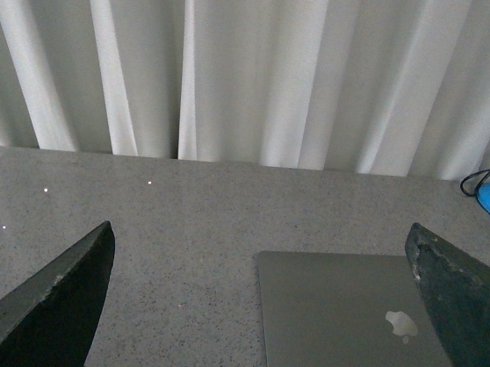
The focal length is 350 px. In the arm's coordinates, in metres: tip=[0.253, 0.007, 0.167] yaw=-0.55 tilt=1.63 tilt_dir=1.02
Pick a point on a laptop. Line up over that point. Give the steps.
Laptop: at (330, 305)
Spot straight below the gripper: below the image
Error right in the image ≈ 0.122 m
Error up in the image ≈ 0.204 m
Image right, in the arm's axes = (cos(yaw), sin(yaw)) = (cos(-0.55), sin(-0.55)) = (0.853, -0.523)
Image up, in the arm's axes = (-sin(yaw), cos(yaw)) = (0.523, 0.853)
Move = error right × image right + error up × image up = 0.122 × (0.853, -0.523) + 0.204 × (0.523, 0.853) = (0.211, 0.110) m
Goal = tip + move = (0.253, 0.007) + (0.211, 0.110) = (0.464, 0.117) m
Length of the move = √(0.211² + 0.110²) = 0.238 m
Lined up before the move (within 0.02 m)? 0.238 ≥ 0.02, so no
